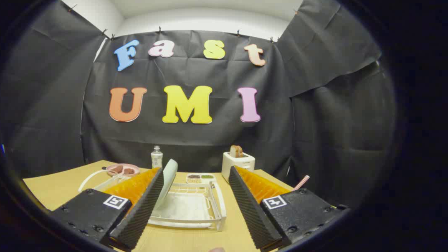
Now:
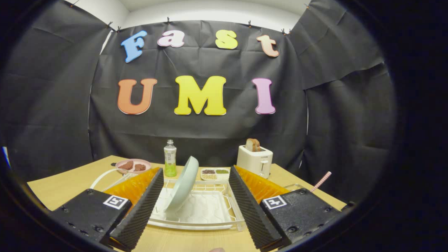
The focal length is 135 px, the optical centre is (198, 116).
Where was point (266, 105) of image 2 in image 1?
[251, 113]
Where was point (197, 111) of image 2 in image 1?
[184, 120]
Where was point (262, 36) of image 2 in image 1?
[249, 45]
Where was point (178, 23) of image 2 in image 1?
[169, 33]
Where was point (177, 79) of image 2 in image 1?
[166, 88]
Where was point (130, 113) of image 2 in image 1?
[120, 120]
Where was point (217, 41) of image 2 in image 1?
[205, 51]
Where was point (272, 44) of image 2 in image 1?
[259, 53]
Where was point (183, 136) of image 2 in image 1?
[170, 143]
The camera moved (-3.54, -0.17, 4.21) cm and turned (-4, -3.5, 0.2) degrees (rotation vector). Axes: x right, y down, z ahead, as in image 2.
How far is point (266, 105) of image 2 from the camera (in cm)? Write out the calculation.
In image 1: (251, 113)
Lens distortion: too large to triangulate
Depth by eye: about 85.4 cm
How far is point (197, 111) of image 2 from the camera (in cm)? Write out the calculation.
In image 1: (184, 120)
Lens distortion: small
With the camera's turn undone = (184, 120) rotated by (4, 3.5, -0.2) degrees = (192, 111)
Disparity in x = 192 - 197 = -5 px, too small to triangulate
Depth by eye: about 85.0 cm
